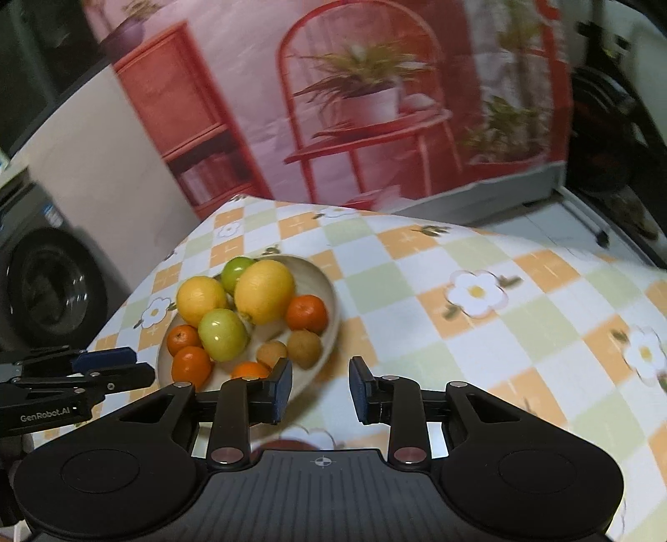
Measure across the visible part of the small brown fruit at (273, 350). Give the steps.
Actual size: about 2.5 cm
Edges: (259, 362), (283, 343)
Apparent size = sqrt((283 - 259)^2 + (362 - 343)^2) = 31 px
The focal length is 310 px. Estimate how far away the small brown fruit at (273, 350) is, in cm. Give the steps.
Depth = focal length * actual size / apparent size = 310 * 2.5 / 31 = 25.0 cm
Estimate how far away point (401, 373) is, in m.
0.23
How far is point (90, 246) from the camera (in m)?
1.07
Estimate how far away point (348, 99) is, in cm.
64.0
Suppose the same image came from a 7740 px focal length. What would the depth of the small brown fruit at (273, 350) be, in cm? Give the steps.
Depth = focal length * actual size / apparent size = 7740 * 2.5 / 31 = 624.2 cm
